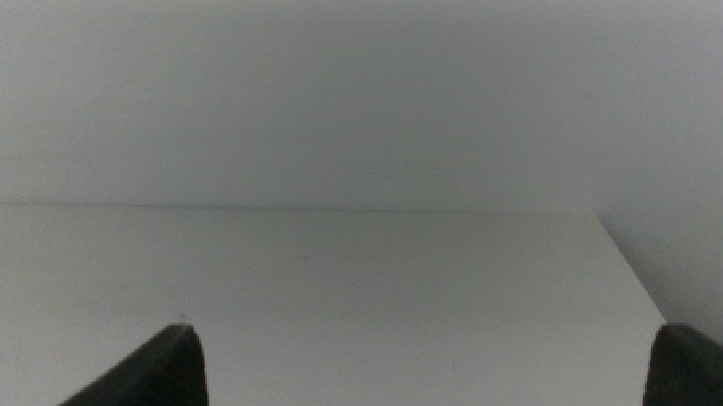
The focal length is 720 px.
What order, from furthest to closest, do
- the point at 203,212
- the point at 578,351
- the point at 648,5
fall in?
the point at 203,212 → the point at 648,5 → the point at 578,351

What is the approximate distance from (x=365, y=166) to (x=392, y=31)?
126mm

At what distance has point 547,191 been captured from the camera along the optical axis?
66.2cm

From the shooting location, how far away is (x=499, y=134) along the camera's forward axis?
64.1cm

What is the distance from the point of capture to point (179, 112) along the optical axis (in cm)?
64.3

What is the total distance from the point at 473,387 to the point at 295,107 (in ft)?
1.007

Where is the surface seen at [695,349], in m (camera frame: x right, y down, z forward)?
(0.048, 0.021, 0.103)

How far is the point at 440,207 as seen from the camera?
67.3 cm

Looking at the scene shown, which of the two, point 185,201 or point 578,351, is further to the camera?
point 185,201

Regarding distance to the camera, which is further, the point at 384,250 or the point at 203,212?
the point at 203,212

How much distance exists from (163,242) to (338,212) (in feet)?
0.515

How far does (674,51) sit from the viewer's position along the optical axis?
0.606 m

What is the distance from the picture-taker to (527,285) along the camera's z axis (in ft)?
1.811

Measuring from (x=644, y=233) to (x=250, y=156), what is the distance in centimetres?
37.6

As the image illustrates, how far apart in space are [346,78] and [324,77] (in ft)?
0.064

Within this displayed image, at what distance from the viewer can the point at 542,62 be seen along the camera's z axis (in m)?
0.613

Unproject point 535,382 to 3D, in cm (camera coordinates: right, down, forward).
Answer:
(10.7, 11.1, 44.4)

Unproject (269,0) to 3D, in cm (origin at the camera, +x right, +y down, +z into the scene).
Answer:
(-7.6, -16.8, 60.0)

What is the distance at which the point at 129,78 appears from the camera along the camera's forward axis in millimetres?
631

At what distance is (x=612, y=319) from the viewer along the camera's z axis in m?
0.511

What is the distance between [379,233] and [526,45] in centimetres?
20.4

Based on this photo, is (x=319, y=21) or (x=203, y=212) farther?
(x=203, y=212)

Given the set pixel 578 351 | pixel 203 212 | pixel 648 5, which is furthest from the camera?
pixel 203 212
